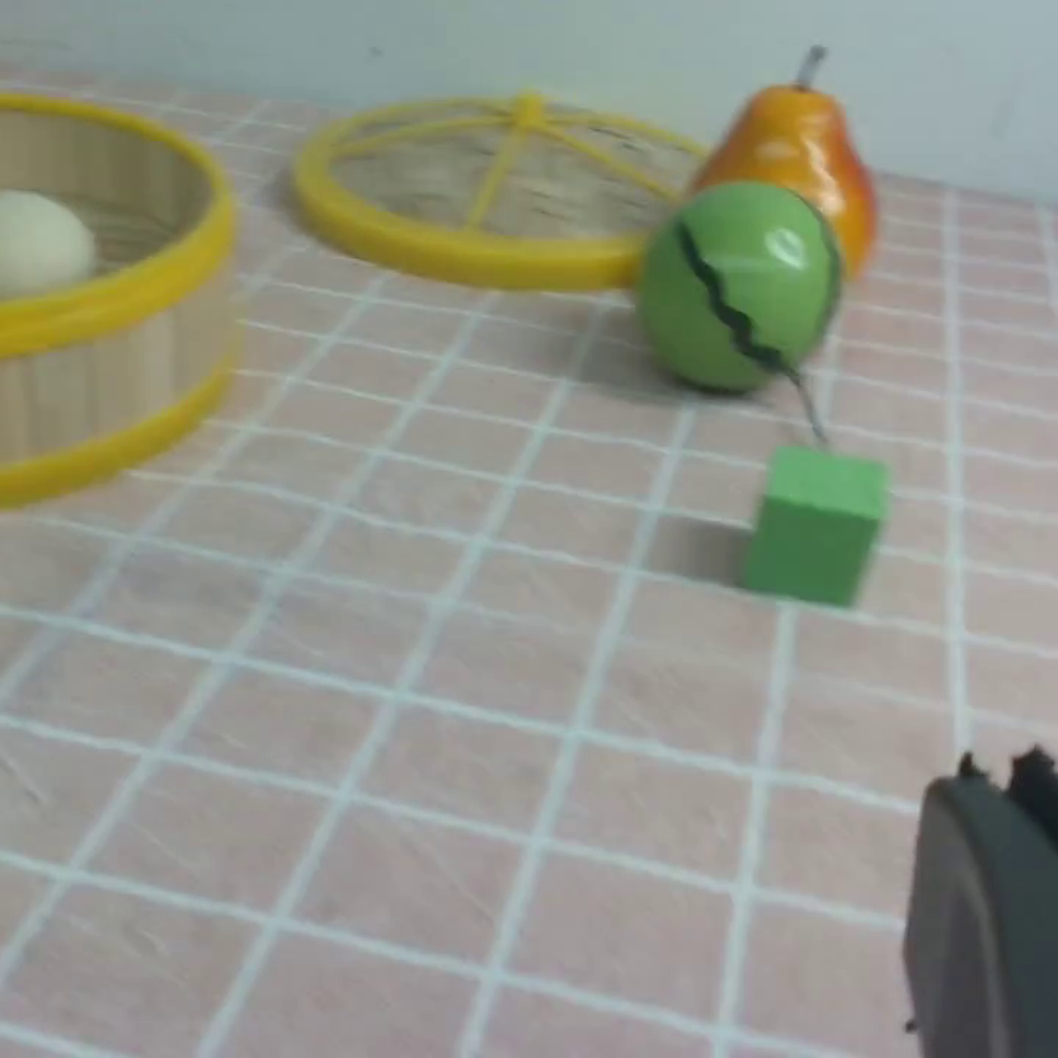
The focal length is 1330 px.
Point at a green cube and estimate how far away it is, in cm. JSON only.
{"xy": [814, 525], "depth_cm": 38.3}
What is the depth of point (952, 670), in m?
0.375
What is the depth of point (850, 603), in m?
0.395
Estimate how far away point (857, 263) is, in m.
0.536
